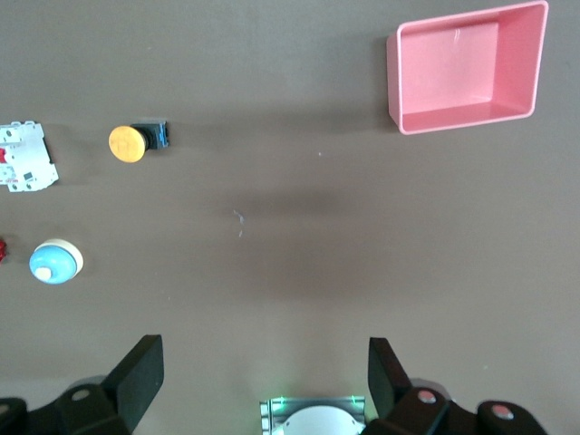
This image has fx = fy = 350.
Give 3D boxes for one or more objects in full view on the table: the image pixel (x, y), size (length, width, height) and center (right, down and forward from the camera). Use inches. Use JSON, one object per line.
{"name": "blue and white bottle", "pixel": [54, 261], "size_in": [2.3, 2.1, 1.6], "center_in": [-13.0, 2.3, 19.7]}

